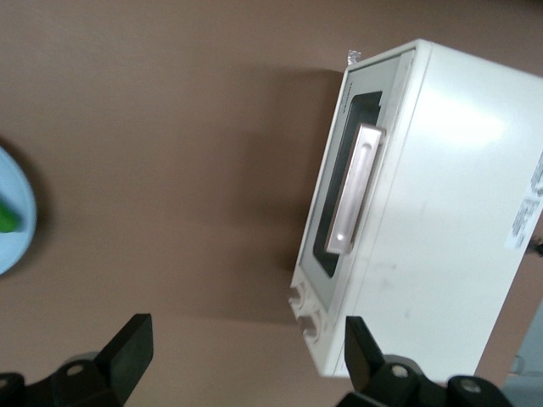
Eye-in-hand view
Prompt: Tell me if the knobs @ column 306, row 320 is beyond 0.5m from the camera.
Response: No.

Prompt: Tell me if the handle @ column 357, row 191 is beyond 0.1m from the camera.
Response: Yes.

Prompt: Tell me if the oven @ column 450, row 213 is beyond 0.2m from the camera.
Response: Yes.

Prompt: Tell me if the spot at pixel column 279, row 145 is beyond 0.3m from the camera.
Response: Yes.

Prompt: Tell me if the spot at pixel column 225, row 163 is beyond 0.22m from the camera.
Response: Yes.

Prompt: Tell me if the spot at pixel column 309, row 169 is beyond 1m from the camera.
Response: No.

